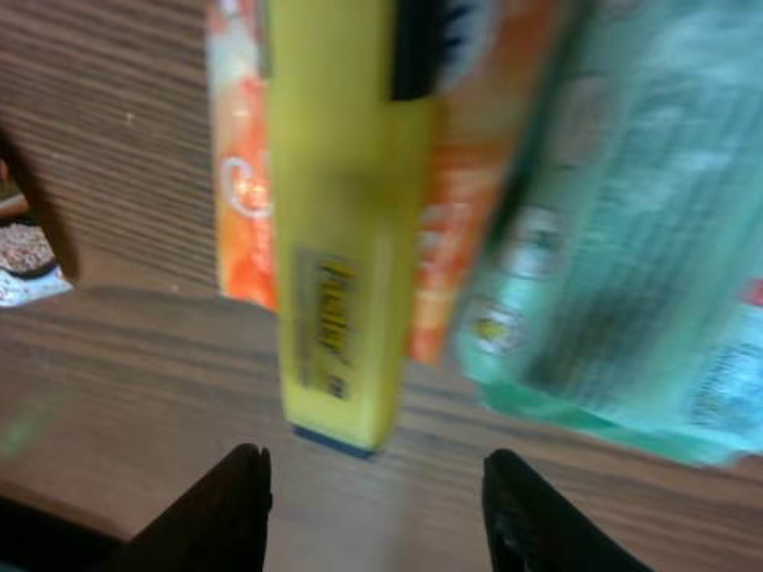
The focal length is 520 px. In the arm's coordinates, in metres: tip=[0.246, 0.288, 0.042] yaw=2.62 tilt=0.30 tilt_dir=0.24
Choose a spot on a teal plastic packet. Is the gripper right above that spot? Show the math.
Teal plastic packet: pixel (676, 316)
Spot straight below the gripper: (394, 416)
Gap right in the image: about 0.047 m
Gap up in the image: about 0.029 m
Image right, in the arm's axes = (cos(yaw), sin(yaw)) = (cos(2.62), sin(2.62)) = (-0.867, 0.498)
Image up, in the arm's axes = (-sin(yaw), cos(yaw)) = (-0.498, -0.867)
Move = gap right * image right + gap up * image up = 0.047 * (-0.867, 0.498) + 0.029 * (-0.498, -0.867) = (-0.055, -0.002) m
Target = tip + move = (0.246, 0.288) + (-0.055, -0.002) = (0.191, 0.286) m
Length of the move = sqrt((-0.055)^2 + (-0.002)^2) = 0.055 m
Lined up (within 0.02 m)? 0.055 >= 0.02, so no
